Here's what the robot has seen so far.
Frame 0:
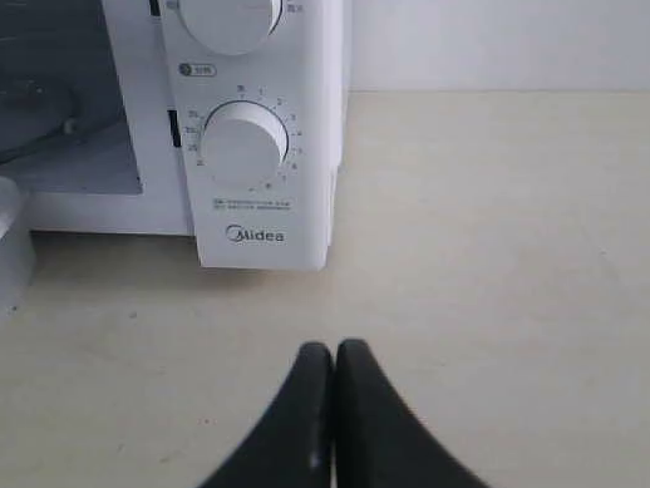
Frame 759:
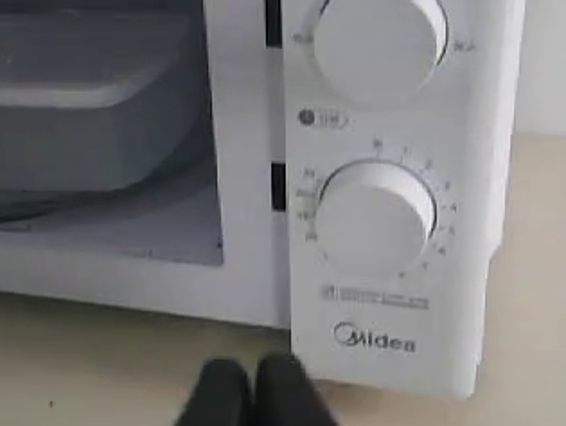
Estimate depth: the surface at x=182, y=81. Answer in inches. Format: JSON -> {"result_in": 19}
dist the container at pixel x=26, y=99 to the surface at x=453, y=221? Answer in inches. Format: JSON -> {"result_in": 9}
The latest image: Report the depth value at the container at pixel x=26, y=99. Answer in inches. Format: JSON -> {"result_in": 18}
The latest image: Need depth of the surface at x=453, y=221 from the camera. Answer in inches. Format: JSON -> {"result_in": 14}
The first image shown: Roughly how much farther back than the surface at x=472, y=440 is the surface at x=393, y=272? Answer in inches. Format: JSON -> {"result_in": 4}
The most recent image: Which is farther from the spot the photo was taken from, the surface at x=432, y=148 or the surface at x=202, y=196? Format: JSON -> {"result": "surface at x=202, y=196"}
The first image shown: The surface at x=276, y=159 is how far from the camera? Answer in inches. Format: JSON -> {"result_in": 13}
